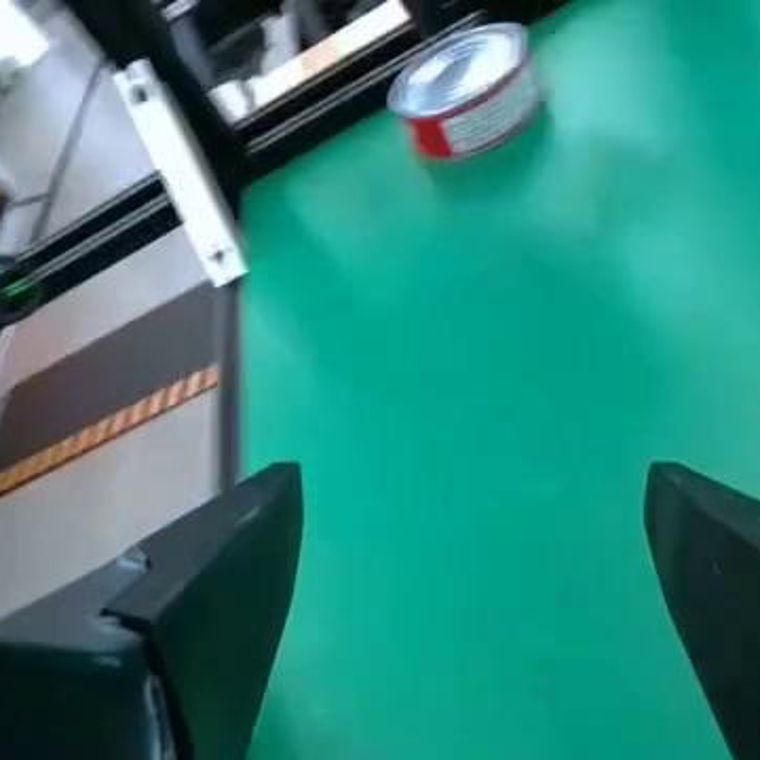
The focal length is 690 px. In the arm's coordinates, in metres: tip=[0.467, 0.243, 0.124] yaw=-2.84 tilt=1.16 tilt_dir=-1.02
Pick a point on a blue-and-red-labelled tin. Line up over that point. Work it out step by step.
Blue-and-red-labelled tin: pixel (465, 96)
Going straight down, the gripper lands at: (679, 717)
Offset right in the picture: about -0.030 m
Offset up in the picture: about 0.321 m
Picture right, in the arm's axes = (cos(yaw), sin(yaw)) = (cos(-2.84), sin(-2.84)) = (-0.955, -0.297)
Picture up, in the arm's axes = (-sin(yaw), cos(yaw)) = (0.297, -0.955)
Move = offset right * picture right + offset up * picture up = -0.030 * (-0.955, -0.297) + 0.321 * (0.297, -0.955) = (0.124, -0.298) m
Goal = tip + move = (0.467, 0.243) + (0.124, -0.298) = (0.591, -0.055) m
Length of the move = sqrt(0.124^2 + (-0.298)^2) = 0.323 m
Already lined up (within 0.02 m)? 0.323 >= 0.02, so no
